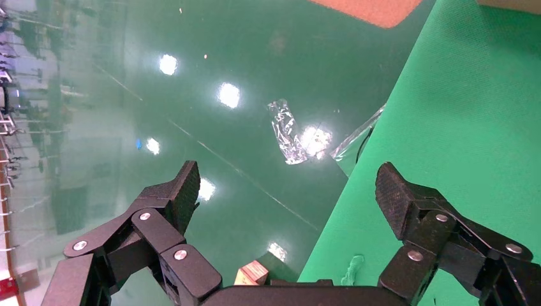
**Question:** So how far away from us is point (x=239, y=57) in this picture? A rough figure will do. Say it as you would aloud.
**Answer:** Thirty-six centimetres.

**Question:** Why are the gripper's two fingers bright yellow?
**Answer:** They aren't yellow; they're black.

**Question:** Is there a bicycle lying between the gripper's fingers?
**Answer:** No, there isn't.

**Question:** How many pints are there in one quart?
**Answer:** Two pints

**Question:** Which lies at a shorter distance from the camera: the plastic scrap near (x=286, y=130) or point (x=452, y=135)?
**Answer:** Point (x=452, y=135).

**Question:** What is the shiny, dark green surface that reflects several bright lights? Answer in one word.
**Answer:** Floor

